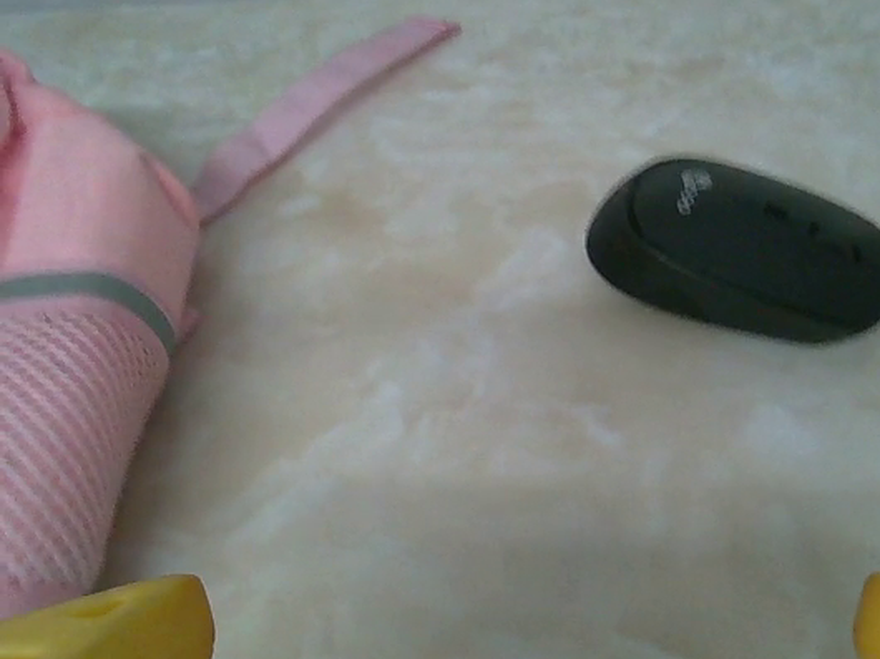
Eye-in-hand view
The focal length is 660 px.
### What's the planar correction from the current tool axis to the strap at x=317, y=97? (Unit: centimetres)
10.3 to the left, 5.1 up

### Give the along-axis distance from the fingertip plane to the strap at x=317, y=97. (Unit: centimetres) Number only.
27.1

